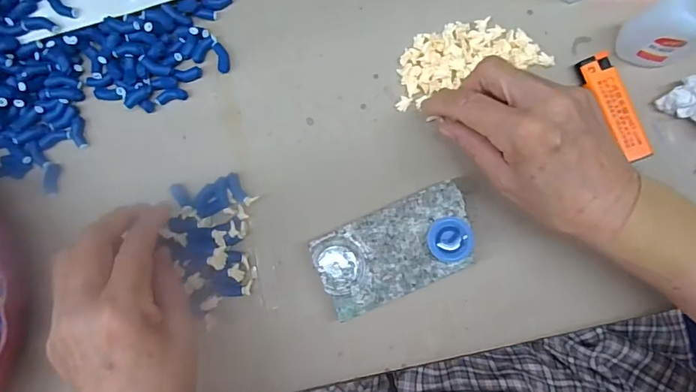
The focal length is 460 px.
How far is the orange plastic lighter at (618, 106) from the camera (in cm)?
33.1
